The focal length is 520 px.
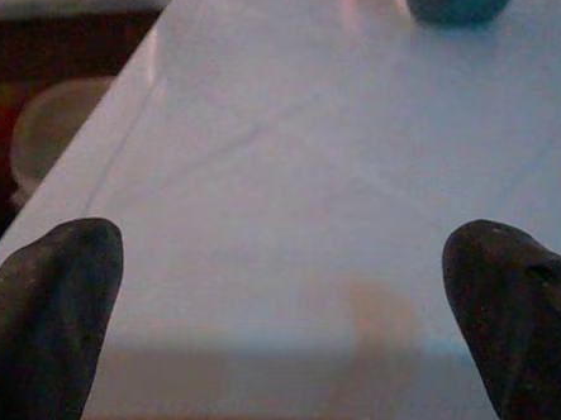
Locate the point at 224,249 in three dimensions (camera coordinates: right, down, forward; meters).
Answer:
(-0.019, 0.014, 0.175)

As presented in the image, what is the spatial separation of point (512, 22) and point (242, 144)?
0.718 feet

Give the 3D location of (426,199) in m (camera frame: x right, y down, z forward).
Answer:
(0.054, -0.004, 0.194)

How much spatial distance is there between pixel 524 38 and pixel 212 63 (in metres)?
0.189

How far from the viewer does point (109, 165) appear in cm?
21.9

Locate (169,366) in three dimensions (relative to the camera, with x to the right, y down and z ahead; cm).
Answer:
(-3.3, 4.6, 14.8)

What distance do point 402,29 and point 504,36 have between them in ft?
0.200

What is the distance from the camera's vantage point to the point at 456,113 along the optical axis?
245mm

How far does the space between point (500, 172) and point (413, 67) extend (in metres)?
0.105

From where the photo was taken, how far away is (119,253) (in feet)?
0.336

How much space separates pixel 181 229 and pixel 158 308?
0.037 metres

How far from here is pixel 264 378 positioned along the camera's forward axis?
15.0cm

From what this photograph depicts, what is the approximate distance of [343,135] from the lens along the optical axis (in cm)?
23.0

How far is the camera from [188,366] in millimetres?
148

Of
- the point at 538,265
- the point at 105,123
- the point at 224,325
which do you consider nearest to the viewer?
the point at 538,265

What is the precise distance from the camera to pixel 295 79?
0.918 feet

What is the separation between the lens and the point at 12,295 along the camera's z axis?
0.066 metres

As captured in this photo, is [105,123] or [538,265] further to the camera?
[105,123]

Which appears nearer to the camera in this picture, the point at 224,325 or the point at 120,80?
the point at 224,325

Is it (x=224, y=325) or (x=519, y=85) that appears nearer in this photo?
(x=224, y=325)

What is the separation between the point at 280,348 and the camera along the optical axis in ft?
0.484

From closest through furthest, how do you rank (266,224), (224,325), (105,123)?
(224,325), (266,224), (105,123)

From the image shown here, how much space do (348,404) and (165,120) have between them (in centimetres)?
15.7
